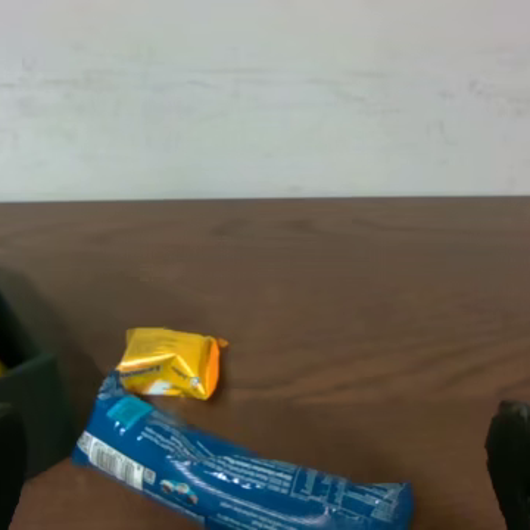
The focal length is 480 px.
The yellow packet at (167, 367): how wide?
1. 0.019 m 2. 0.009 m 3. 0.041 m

3

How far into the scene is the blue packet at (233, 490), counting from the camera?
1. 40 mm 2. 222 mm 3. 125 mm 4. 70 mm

2

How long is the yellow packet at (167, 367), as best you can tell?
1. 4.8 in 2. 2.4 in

2

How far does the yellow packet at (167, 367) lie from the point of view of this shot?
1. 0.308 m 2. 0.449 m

1

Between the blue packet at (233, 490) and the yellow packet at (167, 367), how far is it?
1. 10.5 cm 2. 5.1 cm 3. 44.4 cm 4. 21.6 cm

1

